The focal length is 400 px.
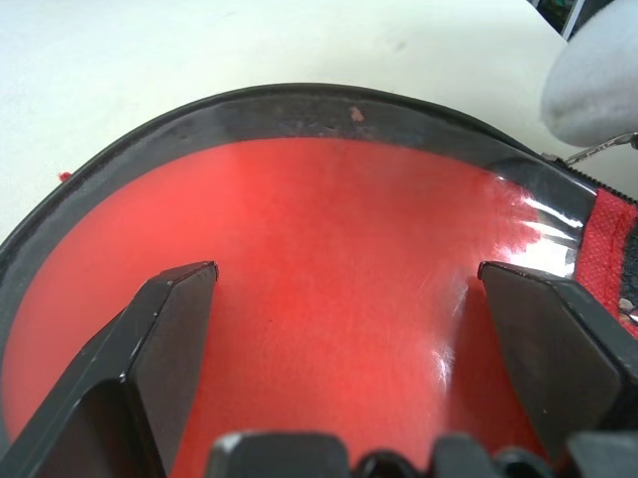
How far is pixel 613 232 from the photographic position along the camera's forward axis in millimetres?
113

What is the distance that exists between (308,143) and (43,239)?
0.289 ft

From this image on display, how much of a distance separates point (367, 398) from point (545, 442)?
36 millimetres

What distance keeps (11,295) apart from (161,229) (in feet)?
0.14

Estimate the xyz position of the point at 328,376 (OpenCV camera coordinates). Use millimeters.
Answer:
(2, 33, 95)

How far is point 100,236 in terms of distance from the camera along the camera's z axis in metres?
0.12

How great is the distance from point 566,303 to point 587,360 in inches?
0.41

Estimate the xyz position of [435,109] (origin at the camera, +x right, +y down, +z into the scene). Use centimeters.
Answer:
(4.2, -4.7, 14.3)

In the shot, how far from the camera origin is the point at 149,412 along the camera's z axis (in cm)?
6.0

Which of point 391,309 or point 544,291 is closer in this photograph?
point 544,291

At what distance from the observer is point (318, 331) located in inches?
3.96

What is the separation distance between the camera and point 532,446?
0.274 feet

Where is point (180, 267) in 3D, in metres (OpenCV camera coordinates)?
(-0.032, 0.007, 0.091)

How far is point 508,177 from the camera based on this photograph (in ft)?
0.42

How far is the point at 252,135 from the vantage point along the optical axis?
0.468ft

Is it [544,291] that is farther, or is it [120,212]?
[120,212]

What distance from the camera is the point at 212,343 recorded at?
0.324ft

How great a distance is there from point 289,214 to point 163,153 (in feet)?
0.17

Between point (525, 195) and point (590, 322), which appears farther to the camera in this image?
point (525, 195)

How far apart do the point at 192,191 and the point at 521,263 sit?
102 mm

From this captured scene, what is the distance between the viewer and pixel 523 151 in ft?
0.43
